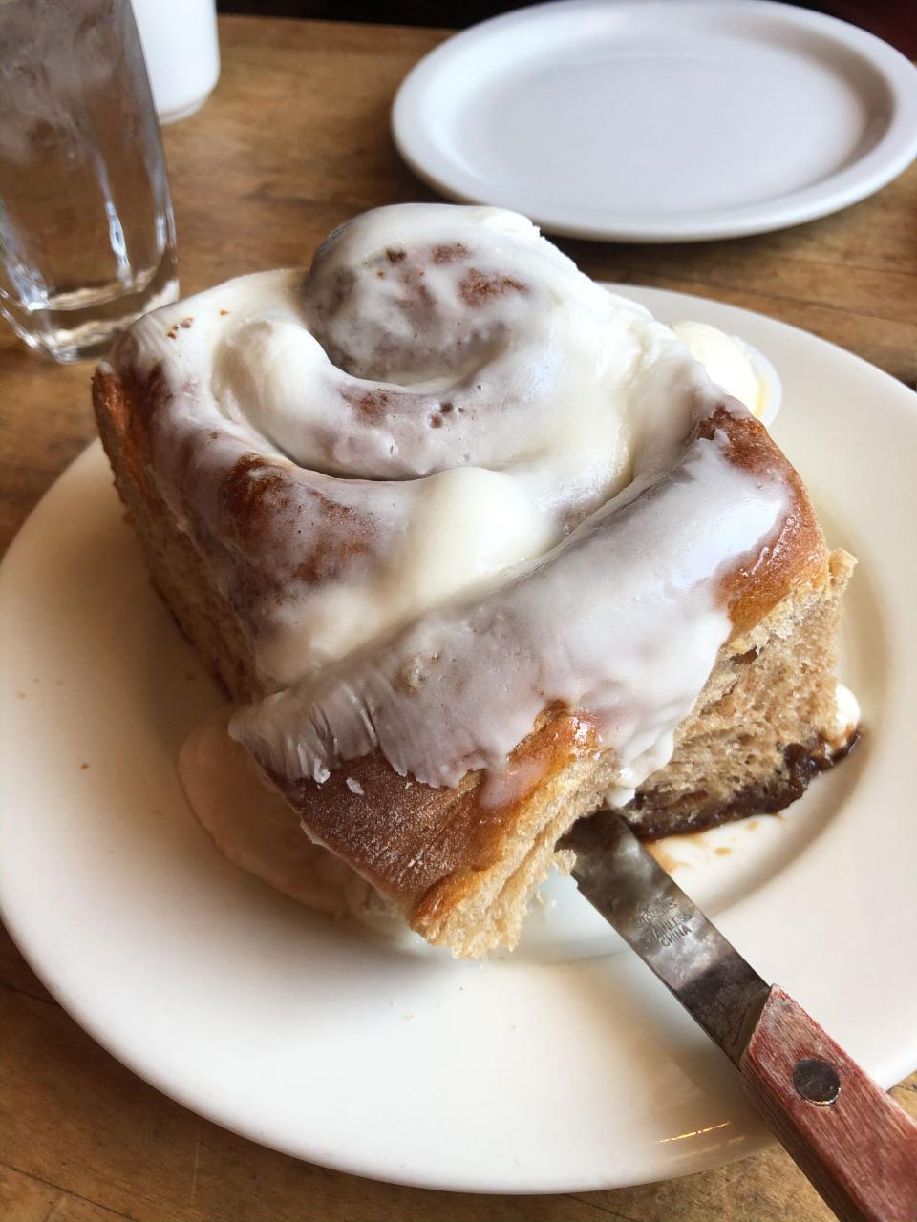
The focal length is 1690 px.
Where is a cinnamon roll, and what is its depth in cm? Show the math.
Pixel: (474, 558)
Opposite edges: (168, 308), (785, 803)
Apparent size = √((785 − 168)² + (803 − 308)²) = 791 px
True size ≈ 15.5 cm
Depth = focal length × true size / apparent size = 1690 × 15.5 / 791 = 33.1 cm
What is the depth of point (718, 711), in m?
0.351
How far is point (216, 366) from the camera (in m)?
0.371
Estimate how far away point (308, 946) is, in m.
0.327
